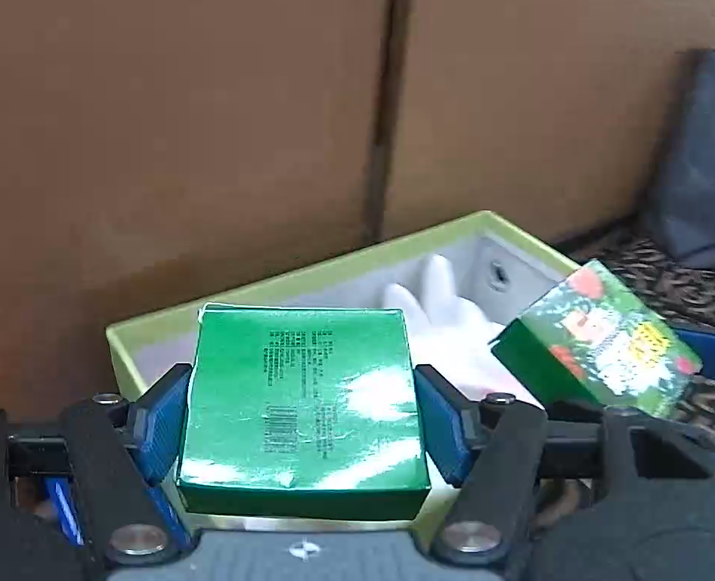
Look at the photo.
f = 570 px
between the plain green box at column 301, row 404 and the point at column 506, row 143 which is further from camera -> The point at column 506, row 143, I'd say.
Does the camera see the point at column 553, row 224 at a greater distance than the point at column 643, row 192? -> Nope
The point at column 290, row 90 — depth? (in mm) -> Close to 283mm.
how far the point at column 506, row 143 from the plain green box at column 301, row 404
(in mm) -> My estimate is 332mm.
Need depth of the point at column 403, row 199 from the camera. (in mm) -> It's about 371mm away.
